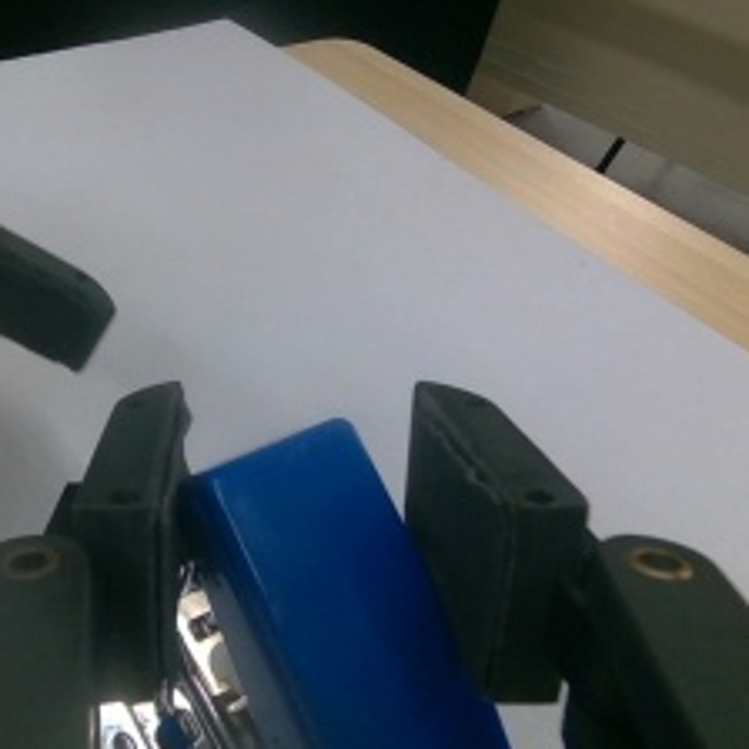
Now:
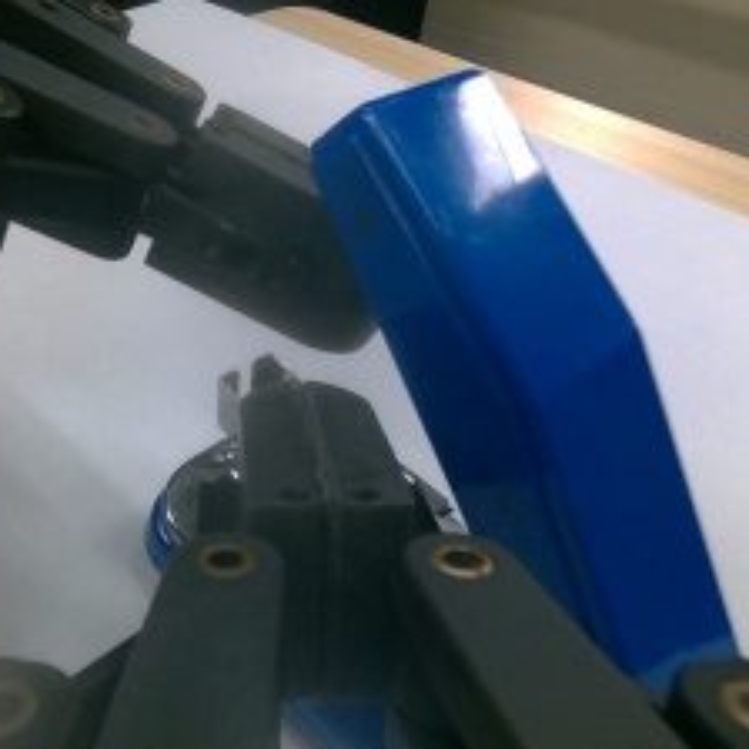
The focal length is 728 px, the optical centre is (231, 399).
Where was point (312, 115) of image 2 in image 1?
[338, 187]
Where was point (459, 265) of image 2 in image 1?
moved
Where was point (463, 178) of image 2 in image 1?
moved
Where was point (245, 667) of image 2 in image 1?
on the gripper
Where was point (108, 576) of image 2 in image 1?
out of view
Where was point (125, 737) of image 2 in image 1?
on the gripper
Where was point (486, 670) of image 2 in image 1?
on the gripper
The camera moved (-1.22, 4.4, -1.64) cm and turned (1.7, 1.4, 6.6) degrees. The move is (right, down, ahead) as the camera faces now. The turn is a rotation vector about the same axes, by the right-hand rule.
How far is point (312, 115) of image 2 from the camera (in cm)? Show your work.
In image 1: (338, 187)
Lens distortion: small
Corrected for the turn = (338, 187) rotated by (-1.7, -1.4, -6.6) degrees = (296, 201)
Shift in y = 201 - 115 = 86 px
Pixels from centre = 201 - 399 = -198 px
Depth = (focal length * move down - pixels from centre * move ahead) / shift = (728 * 4.4 - (-198) * (-1.64)) / 86 = (3203.2 - 324.72) / 86 = 2878.48 / 86 = 33.5 cm
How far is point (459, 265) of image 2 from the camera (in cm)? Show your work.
In image 1: it moved, so can't triangulate
Depth by eye ~ 9.0 cm
